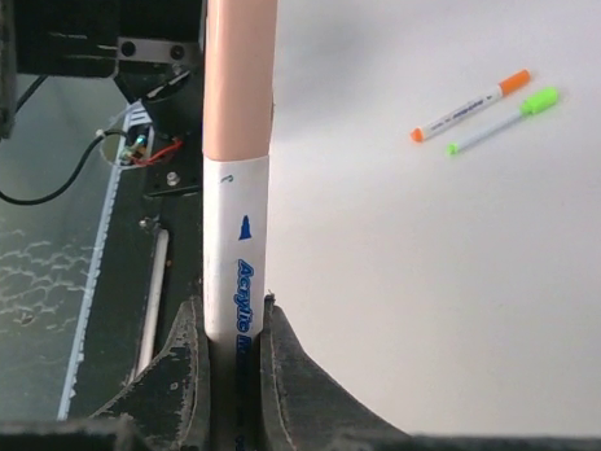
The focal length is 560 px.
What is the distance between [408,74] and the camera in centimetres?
59.1

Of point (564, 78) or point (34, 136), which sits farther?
point (34, 136)

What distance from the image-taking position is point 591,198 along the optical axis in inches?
18.34

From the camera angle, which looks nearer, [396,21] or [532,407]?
[532,407]

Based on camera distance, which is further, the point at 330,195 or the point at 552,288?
the point at 330,195

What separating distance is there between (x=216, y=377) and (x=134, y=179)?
0.51 metres

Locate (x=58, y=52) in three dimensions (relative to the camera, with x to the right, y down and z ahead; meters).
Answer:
(-0.092, -0.066, 0.206)

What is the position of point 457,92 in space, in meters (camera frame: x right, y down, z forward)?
(0.150, -0.127, 0.562)

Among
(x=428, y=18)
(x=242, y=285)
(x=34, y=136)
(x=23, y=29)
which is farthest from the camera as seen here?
(x=34, y=136)

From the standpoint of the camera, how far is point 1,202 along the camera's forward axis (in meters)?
0.62

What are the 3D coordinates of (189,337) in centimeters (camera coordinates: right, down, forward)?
(-2.3, 2.3, 11.3)

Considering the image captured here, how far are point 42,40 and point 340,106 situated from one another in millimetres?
412

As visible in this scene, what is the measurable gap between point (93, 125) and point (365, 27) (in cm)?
33.8

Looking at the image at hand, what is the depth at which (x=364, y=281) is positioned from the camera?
0.47 metres

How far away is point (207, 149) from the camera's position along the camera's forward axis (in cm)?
10.8

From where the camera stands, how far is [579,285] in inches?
16.80

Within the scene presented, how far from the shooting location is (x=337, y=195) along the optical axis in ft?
1.71

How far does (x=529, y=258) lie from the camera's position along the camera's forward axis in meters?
0.45

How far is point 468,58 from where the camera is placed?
585 mm

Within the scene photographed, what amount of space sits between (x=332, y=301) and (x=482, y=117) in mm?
227

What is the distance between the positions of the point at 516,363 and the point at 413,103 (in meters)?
0.28

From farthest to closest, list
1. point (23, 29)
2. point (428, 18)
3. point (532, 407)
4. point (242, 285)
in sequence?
point (428, 18) > point (532, 407) > point (23, 29) > point (242, 285)

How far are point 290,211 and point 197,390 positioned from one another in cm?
43.7
